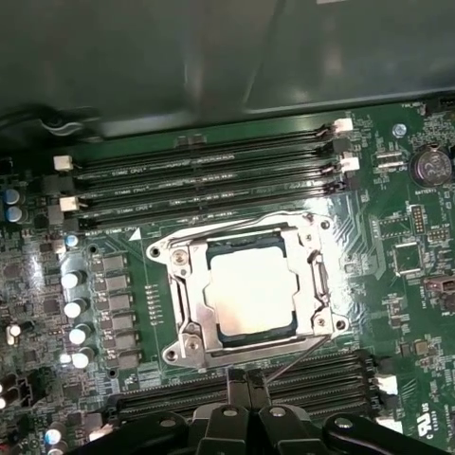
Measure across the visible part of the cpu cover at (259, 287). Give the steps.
True size ~ 8.4 cm
Edge pixels: (173, 302), (328, 276)
Size in pixels = sqrt((328 - 173)**2 + (302 - 276)**2) = 157 px
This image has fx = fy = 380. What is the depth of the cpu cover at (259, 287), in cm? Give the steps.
Depth = focal length * true size / size in pixels = 380 * 8.4 / 157 = 20.3 cm
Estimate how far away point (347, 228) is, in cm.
20.9
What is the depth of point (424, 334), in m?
0.211
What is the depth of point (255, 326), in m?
0.196
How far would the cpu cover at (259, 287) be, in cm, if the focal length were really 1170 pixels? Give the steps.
Depth = focal length * true size / size in pixels = 1170 * 8.4 / 157 = 62.6 cm
